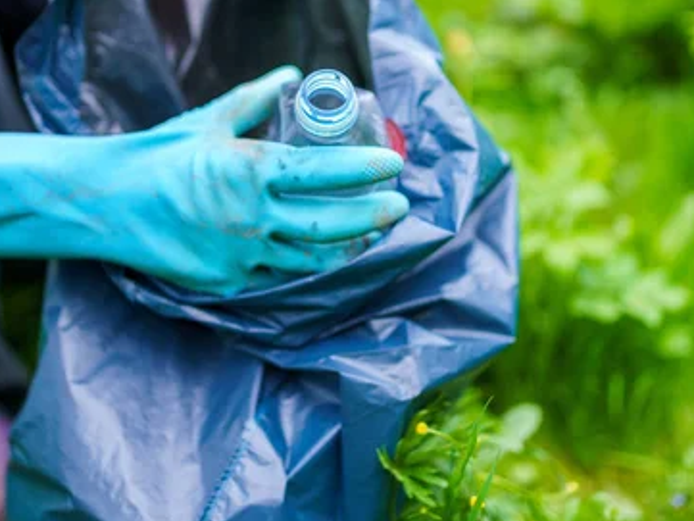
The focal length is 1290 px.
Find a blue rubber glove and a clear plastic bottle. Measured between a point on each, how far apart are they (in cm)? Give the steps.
Blue rubber glove: pixel (156, 195), depth ~ 77.9 cm
Clear plastic bottle: pixel (329, 112), depth ~ 74.4 cm
Gap across the image ~ 11.5 cm
Depth gap = 77.9 - 74.4 = 3.5 cm
Total distance = sqrt(gap across the image**2 + depth gap**2) = sqrt(11.5**2 + 3.5**2) = 12.0 cm
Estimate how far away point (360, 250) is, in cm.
77.9
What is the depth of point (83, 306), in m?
0.813
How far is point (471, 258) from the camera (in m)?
0.814
